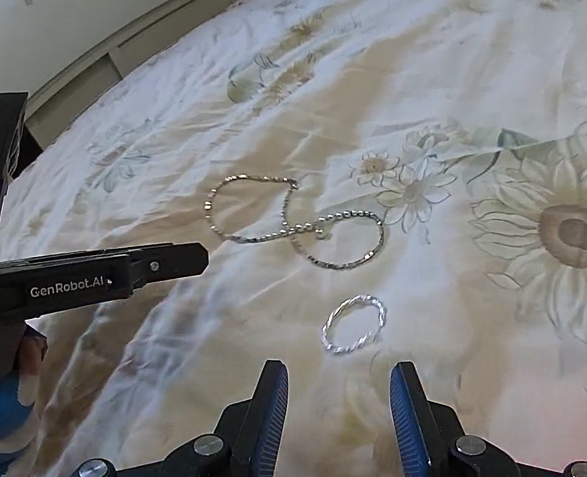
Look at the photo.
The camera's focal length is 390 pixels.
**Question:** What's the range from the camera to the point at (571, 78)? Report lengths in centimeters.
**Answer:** 29.1 cm

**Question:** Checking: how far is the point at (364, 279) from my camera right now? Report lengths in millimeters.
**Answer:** 227 mm

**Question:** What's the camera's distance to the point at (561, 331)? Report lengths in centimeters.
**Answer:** 15.5 cm

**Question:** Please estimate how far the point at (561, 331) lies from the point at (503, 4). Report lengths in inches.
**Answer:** 22.6 in

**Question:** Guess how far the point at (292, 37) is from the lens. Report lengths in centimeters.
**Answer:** 57.1 cm

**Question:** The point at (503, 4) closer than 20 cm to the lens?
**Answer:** no

